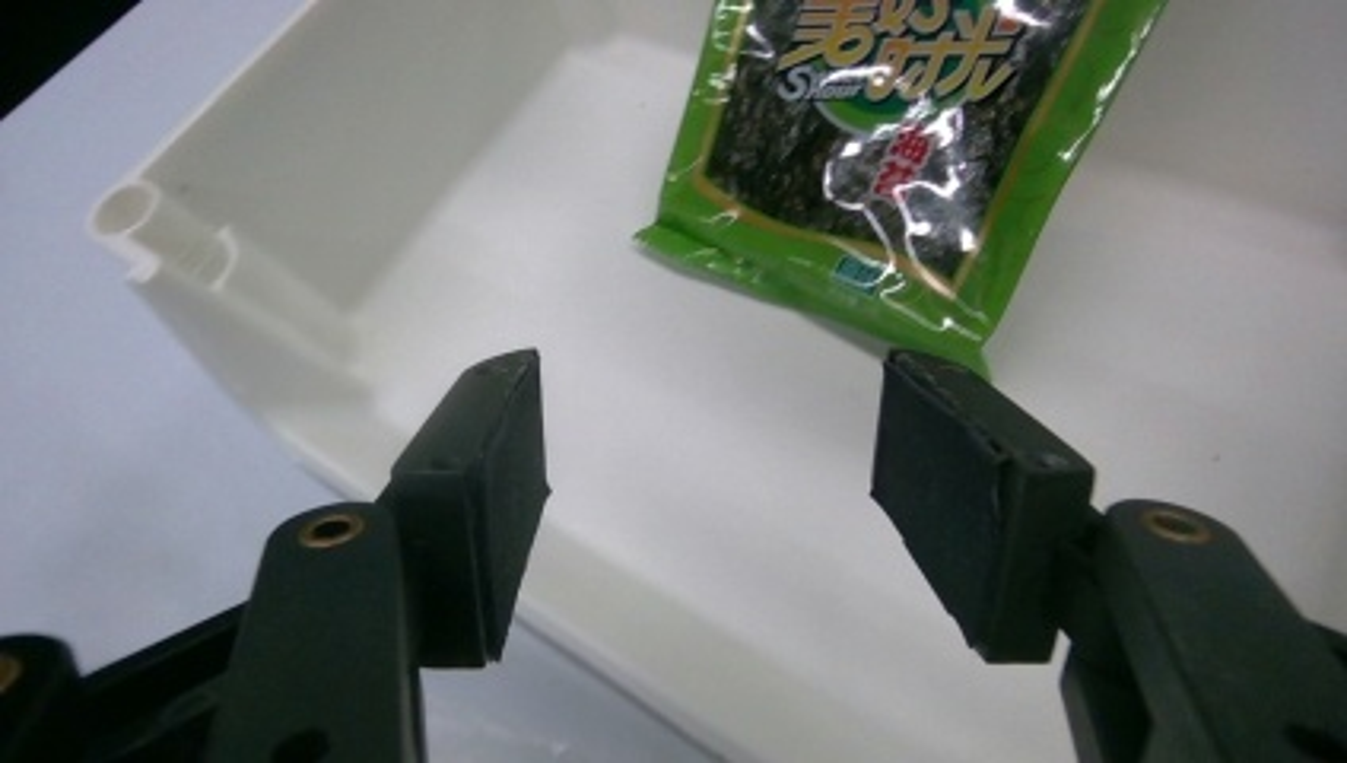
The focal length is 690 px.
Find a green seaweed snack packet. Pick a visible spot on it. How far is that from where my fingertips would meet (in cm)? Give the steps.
Where the fingertips would meet: at (726, 421), depth ≈ 11.2 cm
Green seaweed snack packet: at (891, 119), depth ≈ 17.9 cm
Ahead = object depth - fingertip depth = 17.9 - 11.2 = 6.7 cm
Right of the fingertips ≈ 4.8 cm
Down from the fingertips ≈ -7.5 cm
Total distance = √(ahead² + right² + down²) = √(6.7² + 4.8² + (-7.5)²) = 11.1 cm
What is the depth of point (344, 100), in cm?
21.1
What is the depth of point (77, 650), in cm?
20.8
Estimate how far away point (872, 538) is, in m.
0.179
